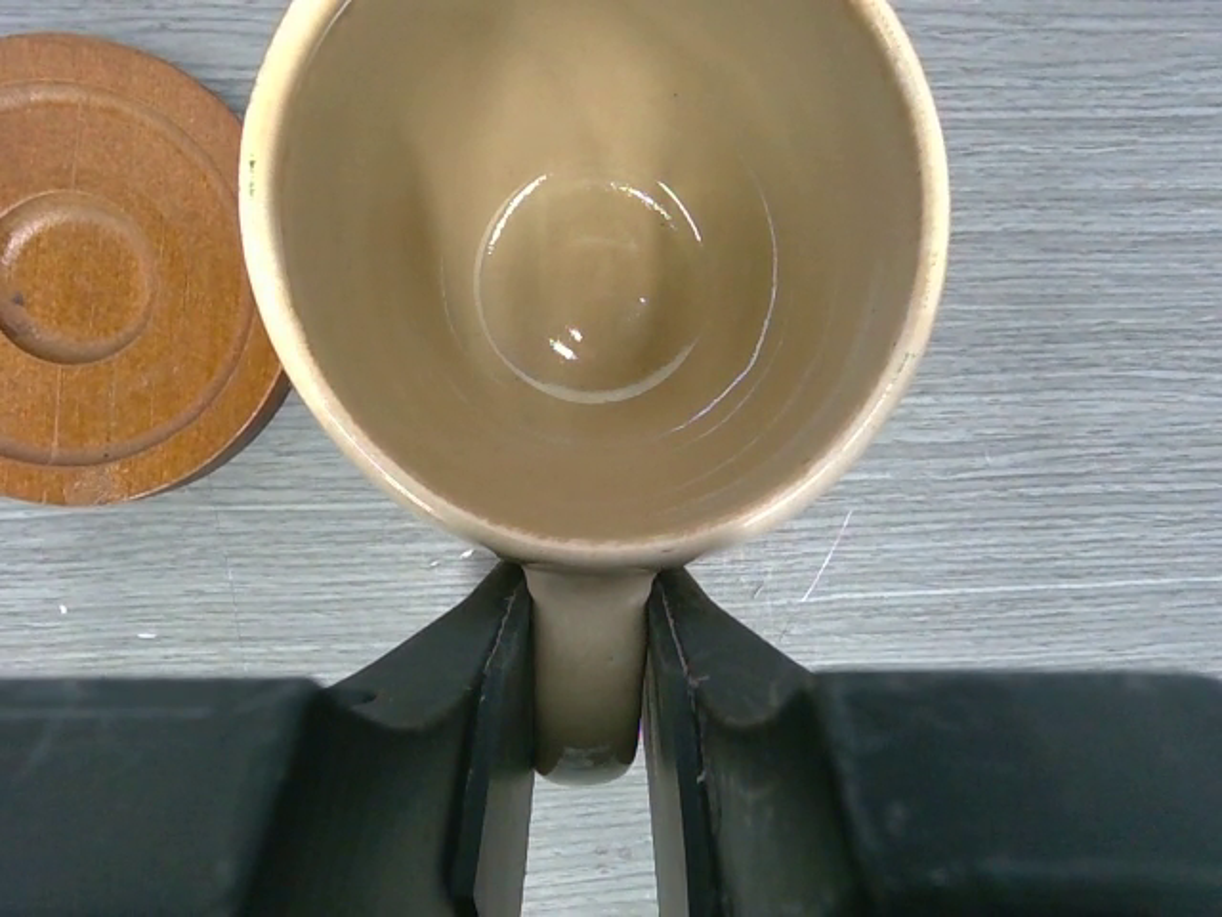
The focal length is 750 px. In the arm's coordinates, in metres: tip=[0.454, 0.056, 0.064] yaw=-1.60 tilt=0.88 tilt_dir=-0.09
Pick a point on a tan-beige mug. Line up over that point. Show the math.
Tan-beige mug: at (594, 249)
Going straight down, the gripper lands at: (589, 557)
Error right in the image ≈ 0.002 m
Error up in the image ≈ 0.065 m
Image right, in the arm's axes = (cos(yaw), sin(yaw)) = (cos(-1.60), sin(-1.60)) = (-0.029, -1.000)
Image up, in the arm's axes = (-sin(yaw), cos(yaw)) = (1.000, -0.029)
Move = error right × image right + error up × image up = 0.002 × (-0.029, -1.000) + 0.065 × (1.000, -0.029) = (0.065, -0.004) m
Goal = tip + move = (0.454, 0.056) + (0.065, -0.004) = (0.519, 0.052) m
Length of the move = √(0.065² + (-0.004)²) = 0.065 m
Lined up already (within 0.02 m)? 0.065 ≥ 0.02, so no
